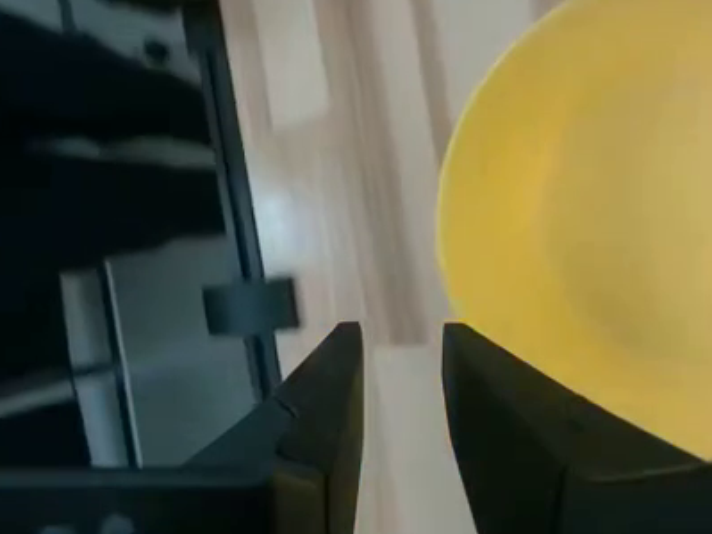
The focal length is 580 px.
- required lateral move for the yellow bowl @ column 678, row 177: right
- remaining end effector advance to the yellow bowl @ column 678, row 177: 0.072 metres
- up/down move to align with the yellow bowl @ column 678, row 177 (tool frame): 0.013 metres up
